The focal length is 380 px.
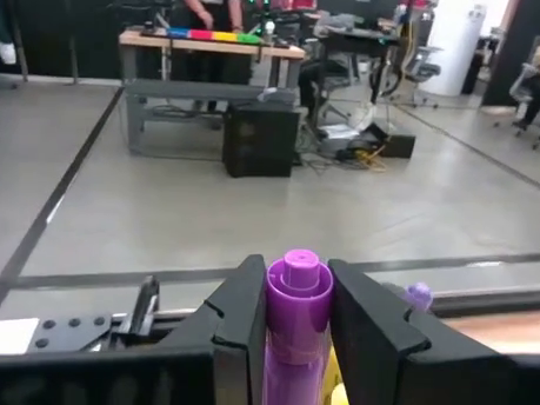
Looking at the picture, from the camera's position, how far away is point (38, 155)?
2.830 metres

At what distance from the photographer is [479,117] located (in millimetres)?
4283

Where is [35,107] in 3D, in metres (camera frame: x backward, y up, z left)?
(-3.865, 0.969, 2.400)

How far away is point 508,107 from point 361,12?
289.6cm

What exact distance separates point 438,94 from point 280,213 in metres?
3.907

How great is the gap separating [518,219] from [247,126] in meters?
1.779

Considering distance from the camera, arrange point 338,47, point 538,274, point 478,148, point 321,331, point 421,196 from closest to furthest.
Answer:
point 321,331 < point 538,274 < point 421,196 < point 338,47 < point 478,148

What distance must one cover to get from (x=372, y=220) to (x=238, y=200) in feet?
2.683

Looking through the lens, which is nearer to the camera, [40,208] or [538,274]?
[538,274]

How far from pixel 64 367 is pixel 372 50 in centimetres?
335.4

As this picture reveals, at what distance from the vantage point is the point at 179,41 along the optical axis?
2.406 meters

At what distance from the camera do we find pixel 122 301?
156.8 cm

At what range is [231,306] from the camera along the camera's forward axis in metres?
0.075

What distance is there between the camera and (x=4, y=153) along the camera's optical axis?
2845 millimetres

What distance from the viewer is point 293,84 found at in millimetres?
2860

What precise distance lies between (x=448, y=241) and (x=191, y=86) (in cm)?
189.0

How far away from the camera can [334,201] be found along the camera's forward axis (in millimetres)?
2419

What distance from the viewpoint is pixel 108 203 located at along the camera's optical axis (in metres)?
2.270

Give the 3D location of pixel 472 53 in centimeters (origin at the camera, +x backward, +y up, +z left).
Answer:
(-481.1, 187.3, -254.5)

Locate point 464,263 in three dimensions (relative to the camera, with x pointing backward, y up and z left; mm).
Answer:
(-1918, -306, -979)

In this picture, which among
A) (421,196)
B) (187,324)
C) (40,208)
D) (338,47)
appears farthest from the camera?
(338,47)

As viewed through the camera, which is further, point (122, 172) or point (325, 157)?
point (325, 157)

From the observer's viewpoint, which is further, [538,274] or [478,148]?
[478,148]
